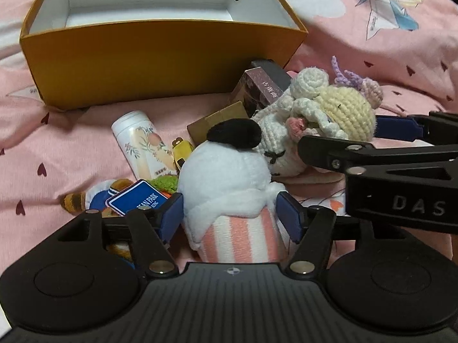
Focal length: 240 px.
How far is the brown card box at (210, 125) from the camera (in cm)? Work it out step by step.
Actual size ≈ 6.4 cm
Opposite edges: (190, 136), (244, 108)
Apparent size = √((244 - 190)² + (136 - 108)²) = 61 px
Depth = focal length · actual size / apparent size = 240 · 6.4 / 61 = 25.2 cm
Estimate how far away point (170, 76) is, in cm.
24.9
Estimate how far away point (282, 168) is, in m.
0.179
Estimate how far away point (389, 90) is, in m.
0.243
